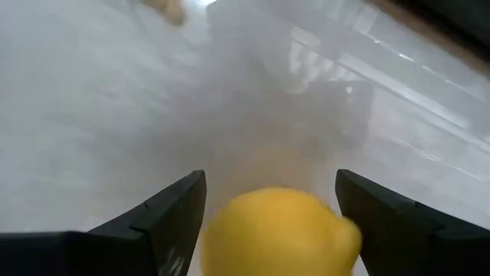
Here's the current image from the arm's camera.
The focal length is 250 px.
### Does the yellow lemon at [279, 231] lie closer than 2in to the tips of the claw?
Yes

